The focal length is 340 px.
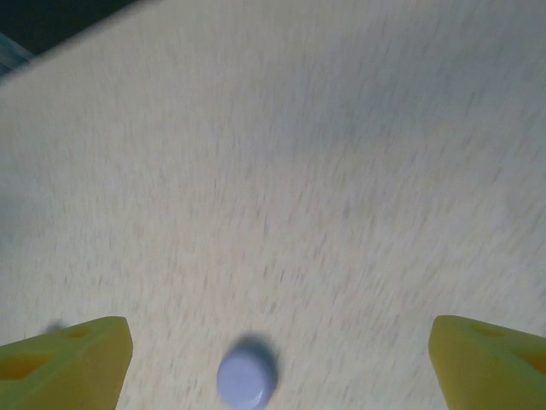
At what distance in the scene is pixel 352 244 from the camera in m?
0.272

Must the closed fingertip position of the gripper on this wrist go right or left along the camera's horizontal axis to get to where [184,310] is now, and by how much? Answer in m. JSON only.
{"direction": "left", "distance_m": 0.086}

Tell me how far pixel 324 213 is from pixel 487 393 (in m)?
0.220

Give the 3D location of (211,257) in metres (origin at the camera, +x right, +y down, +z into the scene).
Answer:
(-0.060, 0.047, 0.318)

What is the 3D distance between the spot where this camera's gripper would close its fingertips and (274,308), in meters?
0.198

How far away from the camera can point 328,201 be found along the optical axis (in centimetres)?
28.7

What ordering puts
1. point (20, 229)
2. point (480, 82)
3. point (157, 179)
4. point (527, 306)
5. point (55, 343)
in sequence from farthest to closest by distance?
point (20, 229) → point (157, 179) → point (480, 82) → point (527, 306) → point (55, 343)

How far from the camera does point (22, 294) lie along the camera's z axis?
0.405 m

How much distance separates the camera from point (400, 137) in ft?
0.904

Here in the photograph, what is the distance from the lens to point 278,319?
0.922 feet

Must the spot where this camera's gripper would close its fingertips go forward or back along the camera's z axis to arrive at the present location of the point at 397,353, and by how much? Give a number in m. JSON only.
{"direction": "forward", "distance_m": 0.150}

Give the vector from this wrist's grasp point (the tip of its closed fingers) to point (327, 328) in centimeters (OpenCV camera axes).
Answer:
(4.1, 6.1, 17.2)

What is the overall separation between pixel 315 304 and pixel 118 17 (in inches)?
18.02

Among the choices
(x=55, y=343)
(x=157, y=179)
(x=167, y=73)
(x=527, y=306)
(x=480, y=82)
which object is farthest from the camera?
(x=167, y=73)

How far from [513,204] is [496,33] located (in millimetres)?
141

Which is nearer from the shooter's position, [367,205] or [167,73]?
[367,205]

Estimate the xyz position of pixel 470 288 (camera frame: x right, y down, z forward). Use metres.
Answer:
(0.139, 0.056, 0.235)

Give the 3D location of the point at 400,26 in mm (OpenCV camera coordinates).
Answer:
(114, -164, 297)

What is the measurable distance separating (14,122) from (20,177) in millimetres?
97

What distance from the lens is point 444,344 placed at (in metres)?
0.086

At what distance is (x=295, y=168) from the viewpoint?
305 mm

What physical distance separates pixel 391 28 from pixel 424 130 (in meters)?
0.105

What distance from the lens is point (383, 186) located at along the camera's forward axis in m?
0.273

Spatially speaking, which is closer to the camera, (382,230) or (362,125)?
(382,230)

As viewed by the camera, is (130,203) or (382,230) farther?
(130,203)

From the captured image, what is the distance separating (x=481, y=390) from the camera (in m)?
0.072

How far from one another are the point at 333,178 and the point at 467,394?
0.224 m
